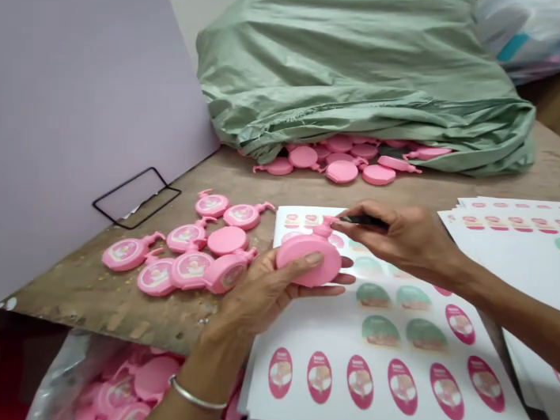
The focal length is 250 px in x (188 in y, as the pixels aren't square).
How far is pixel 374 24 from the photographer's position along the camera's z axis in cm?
49.0

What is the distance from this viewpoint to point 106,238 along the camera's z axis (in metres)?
0.486

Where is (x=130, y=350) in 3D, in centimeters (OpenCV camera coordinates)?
(-28.4, 34.8, 51.5)

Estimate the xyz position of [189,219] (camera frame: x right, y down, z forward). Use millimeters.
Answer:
(-182, 22, 500)

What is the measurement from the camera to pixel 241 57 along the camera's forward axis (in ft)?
1.800

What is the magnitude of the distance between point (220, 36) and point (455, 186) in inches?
28.28

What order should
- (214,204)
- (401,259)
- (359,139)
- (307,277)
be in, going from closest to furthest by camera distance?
(401,259) < (307,277) < (214,204) < (359,139)

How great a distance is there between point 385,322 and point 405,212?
19.9 centimetres

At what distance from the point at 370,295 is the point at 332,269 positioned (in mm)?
120

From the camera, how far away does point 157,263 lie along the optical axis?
0.408 metres

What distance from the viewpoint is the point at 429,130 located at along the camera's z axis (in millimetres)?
533

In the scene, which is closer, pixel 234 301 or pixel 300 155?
pixel 234 301

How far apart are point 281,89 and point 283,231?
424mm

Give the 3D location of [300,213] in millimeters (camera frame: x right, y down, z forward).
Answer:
(37, 8, 450)

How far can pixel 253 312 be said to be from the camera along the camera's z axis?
244 mm

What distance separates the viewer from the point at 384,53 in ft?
1.694

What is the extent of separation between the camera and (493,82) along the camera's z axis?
0.543 m

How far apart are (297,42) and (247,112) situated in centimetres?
27.3

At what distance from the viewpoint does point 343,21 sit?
0.495 meters

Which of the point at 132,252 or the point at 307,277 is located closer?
the point at 307,277

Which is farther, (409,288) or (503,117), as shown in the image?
(503,117)

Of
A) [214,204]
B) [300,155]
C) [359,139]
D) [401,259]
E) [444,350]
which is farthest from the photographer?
[359,139]

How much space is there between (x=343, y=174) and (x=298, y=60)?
0.392 m
